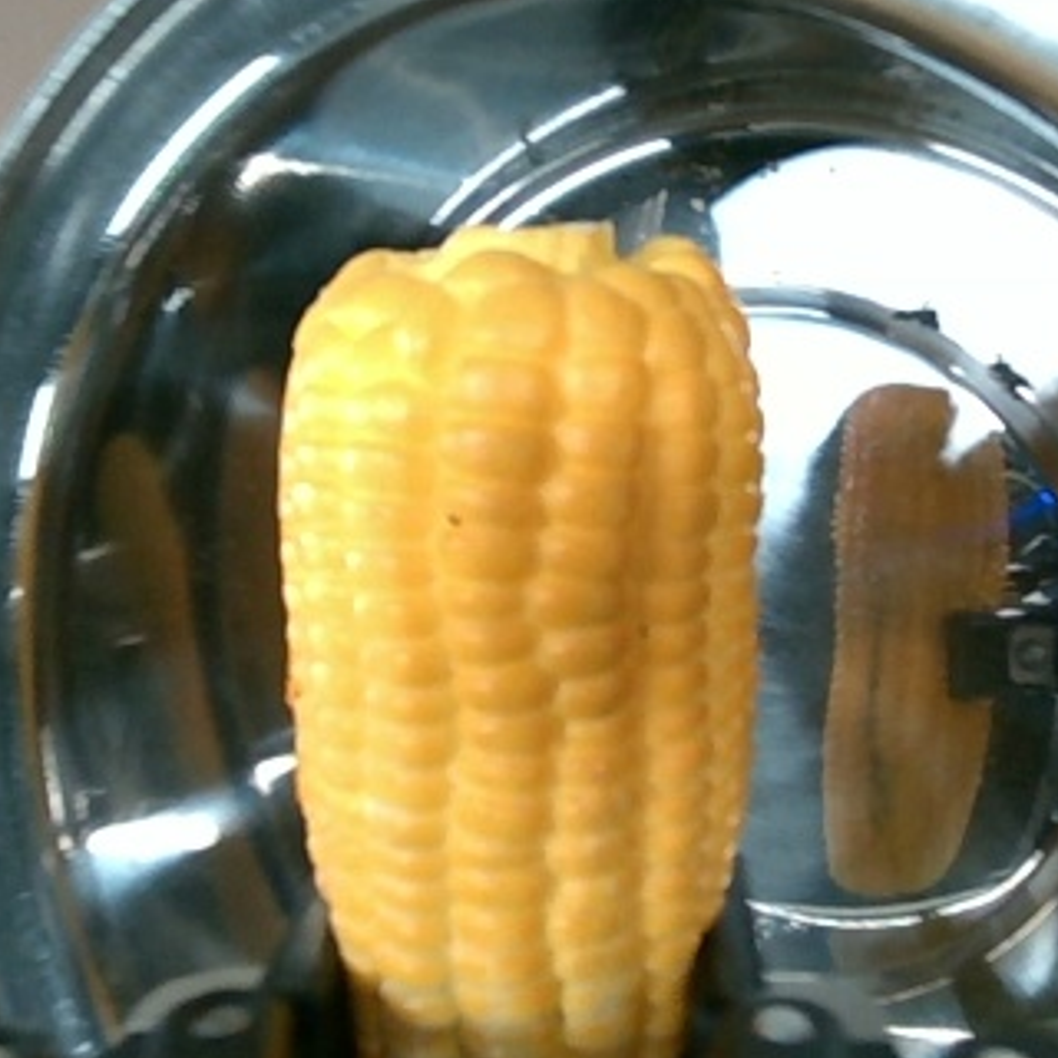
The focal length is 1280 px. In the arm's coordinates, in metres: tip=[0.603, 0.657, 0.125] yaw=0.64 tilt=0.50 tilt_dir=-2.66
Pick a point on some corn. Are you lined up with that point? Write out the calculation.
Corn: pixel (520, 421)
Where the gripper would land: (826, 726)
Offset right in the picture ≈ 0.027 m, after correcting for the viewing angle (in raw pixels, the point is left of the landing spot)
Offset up in the picture ≈ 0.065 m
Picture right, in the arm's axes = (cos(yaw), sin(yaw)) = (cos(0.64), sin(0.64)) = (0.802, 0.597)
Picture up, in the arm's axes = (-sin(yaw), cos(yaw)) = (-0.597, 0.802)
Move = offset right * picture right + offset up * picture up = 0.027 * (0.802, 0.597) + 0.065 * (-0.597, 0.802) = (-0.017, 0.068) m
Target = tip + move = (0.603, 0.657) + (-0.017, 0.068) = (0.586, 0.725) m
Length of the move = sqrt((-0.017)^2 + 0.068^2) = 0.070 m
Lined up (within 0.02 m)? 0.070 >= 0.02, so no
